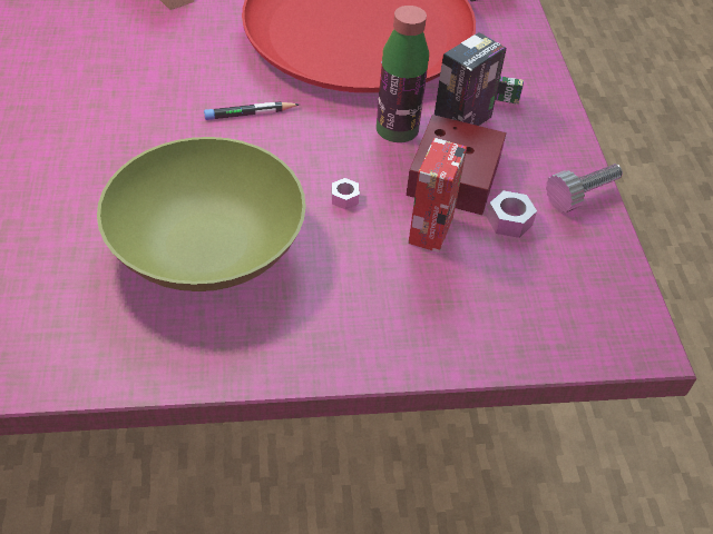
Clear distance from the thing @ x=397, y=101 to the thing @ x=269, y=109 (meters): 0.08
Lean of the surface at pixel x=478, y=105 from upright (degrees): 0
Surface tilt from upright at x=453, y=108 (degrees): 0
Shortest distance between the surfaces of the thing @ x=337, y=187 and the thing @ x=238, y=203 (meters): 0.05
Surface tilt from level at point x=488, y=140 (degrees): 0
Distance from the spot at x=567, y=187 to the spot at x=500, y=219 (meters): 0.07
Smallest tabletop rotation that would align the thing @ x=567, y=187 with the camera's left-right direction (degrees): 29
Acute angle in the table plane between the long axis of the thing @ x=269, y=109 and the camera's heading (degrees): 73
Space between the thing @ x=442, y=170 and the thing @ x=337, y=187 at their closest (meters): 0.06
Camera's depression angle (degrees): 49
